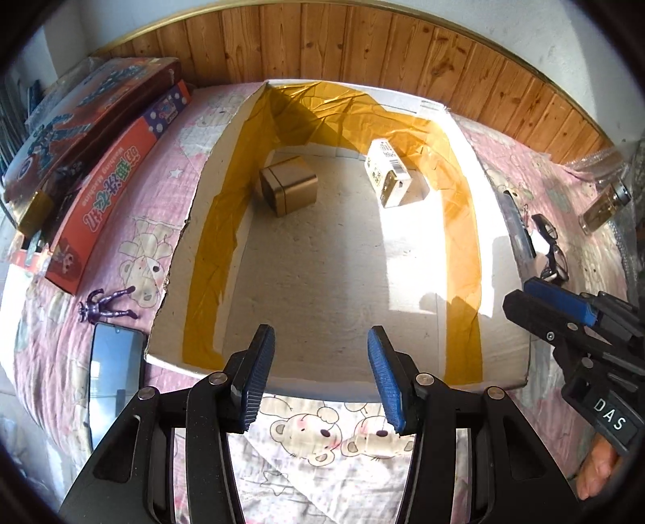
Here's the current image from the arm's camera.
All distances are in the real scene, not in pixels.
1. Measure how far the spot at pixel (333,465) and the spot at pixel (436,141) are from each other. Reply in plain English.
From the spot at pixel (333,465) to the spot at pixel (436,141) it is 36.3 cm.
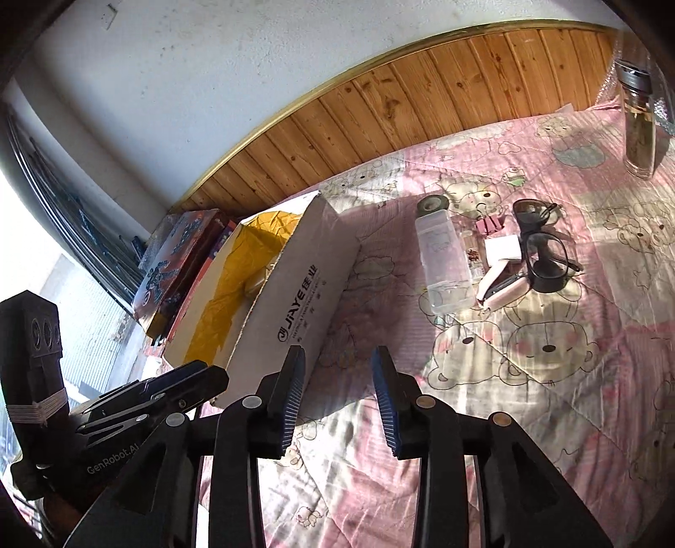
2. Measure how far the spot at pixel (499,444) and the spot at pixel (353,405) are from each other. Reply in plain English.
From the spot at pixel (499,444) to the spot at pixel (353,405) it is 23.1 cm.
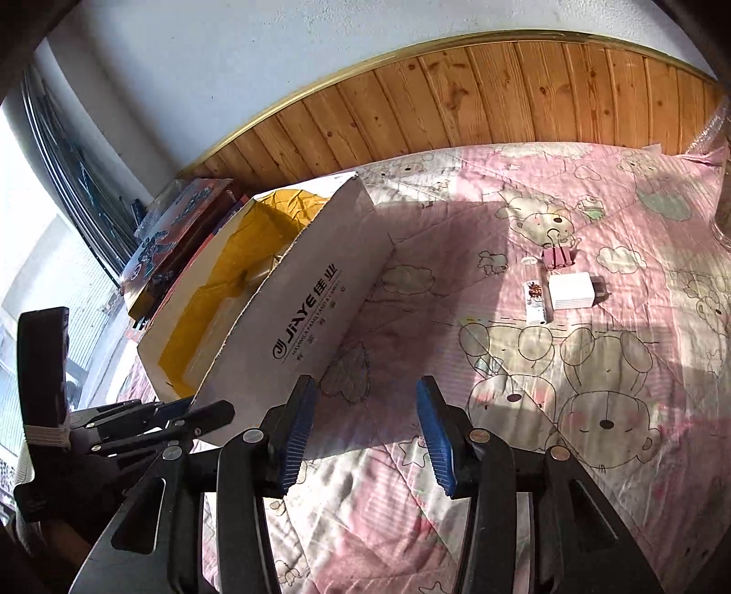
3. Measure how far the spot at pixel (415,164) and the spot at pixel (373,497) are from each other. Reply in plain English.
From the spot at pixel (415,164) to the spot at pixel (373,497) it is 54.1 cm.
